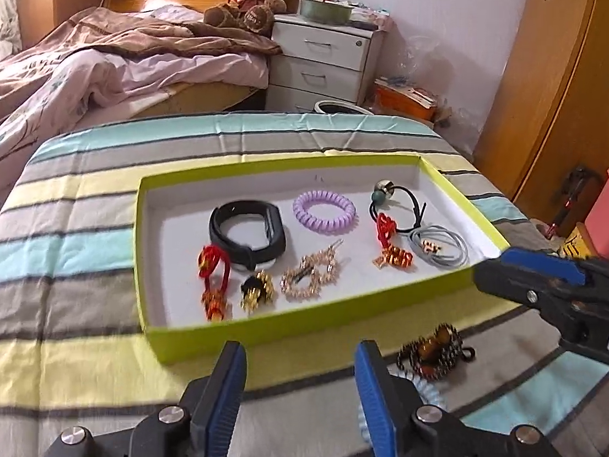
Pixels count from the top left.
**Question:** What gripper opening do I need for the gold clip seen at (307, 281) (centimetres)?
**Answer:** 2.5 cm, roughly.

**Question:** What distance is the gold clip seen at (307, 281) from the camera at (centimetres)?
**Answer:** It's roughly 23.1 cm from the lens.

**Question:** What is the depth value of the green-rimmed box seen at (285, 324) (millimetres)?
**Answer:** 184 mm or so.

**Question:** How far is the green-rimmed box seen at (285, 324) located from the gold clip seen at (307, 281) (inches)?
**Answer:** My estimate is 2.1 in.

